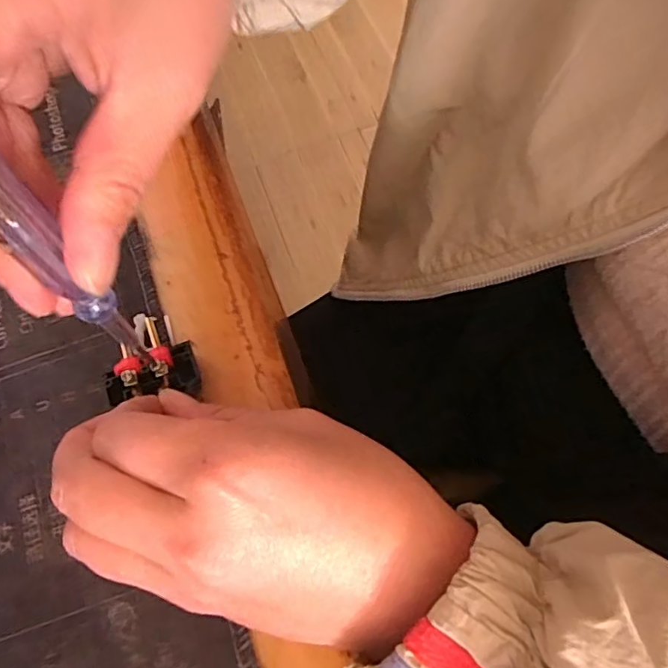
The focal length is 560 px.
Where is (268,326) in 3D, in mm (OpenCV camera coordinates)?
(-31, -3, 257)

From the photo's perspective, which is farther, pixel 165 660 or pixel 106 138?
pixel 165 660

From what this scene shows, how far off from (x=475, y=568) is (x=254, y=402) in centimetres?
11.3

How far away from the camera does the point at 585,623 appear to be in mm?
143

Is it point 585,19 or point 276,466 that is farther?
point 585,19

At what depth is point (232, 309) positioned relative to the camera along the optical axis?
0.839 ft

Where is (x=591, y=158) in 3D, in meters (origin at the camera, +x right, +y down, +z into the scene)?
(0.098, -0.067, 0.230)

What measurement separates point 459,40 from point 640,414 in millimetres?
203

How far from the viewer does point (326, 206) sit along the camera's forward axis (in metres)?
1.210

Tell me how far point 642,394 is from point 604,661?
179 millimetres

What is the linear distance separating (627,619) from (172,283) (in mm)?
212

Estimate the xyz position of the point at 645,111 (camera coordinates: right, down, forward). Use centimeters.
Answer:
(10.6, -7.5, 20.7)

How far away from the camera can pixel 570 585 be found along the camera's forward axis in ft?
0.524

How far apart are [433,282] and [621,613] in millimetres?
228

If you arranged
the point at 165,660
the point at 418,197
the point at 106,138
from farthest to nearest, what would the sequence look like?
the point at 418,197, the point at 165,660, the point at 106,138

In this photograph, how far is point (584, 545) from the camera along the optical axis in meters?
0.168

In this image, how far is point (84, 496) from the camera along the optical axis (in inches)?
6.23

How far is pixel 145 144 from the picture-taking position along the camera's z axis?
0.149 meters

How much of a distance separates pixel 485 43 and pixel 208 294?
6.87 inches

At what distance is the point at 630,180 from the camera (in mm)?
229

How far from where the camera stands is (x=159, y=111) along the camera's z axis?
5.85 inches

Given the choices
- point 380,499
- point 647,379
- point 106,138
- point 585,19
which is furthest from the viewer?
point 647,379

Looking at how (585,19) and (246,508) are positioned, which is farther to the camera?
(585,19)
